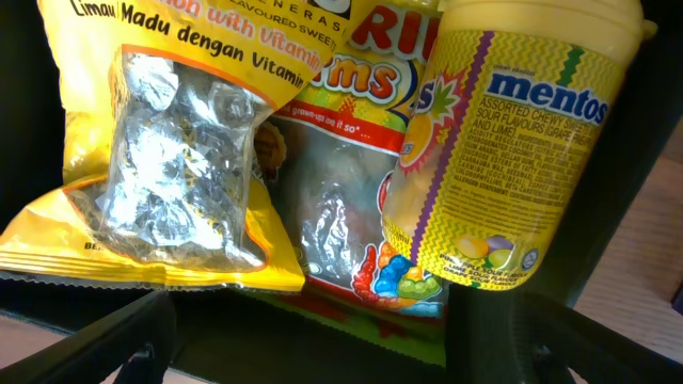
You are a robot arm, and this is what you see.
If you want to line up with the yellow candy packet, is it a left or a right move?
left

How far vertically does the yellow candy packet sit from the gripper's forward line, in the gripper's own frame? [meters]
0.062 m up

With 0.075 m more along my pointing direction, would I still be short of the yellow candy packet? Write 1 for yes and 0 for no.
0

